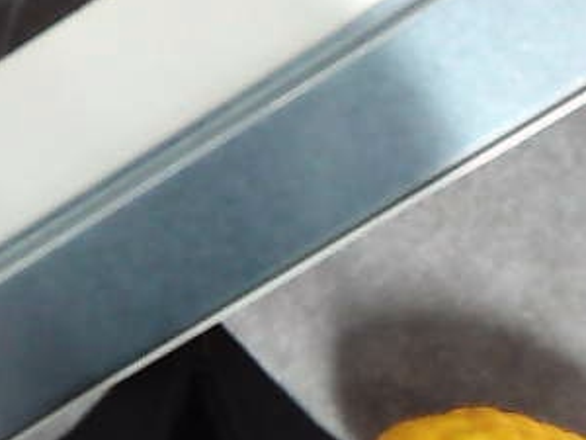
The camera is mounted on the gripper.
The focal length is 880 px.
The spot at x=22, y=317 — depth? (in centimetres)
10.7 centimeters
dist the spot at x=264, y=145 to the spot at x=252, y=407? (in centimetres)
3.0 centimeters
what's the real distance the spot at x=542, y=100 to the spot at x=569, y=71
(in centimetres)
0.4 centimeters
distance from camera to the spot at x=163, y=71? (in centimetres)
10.5 centimeters
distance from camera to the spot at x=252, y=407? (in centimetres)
10.1 centimeters
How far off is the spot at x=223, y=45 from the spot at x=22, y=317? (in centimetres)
4.1 centimeters
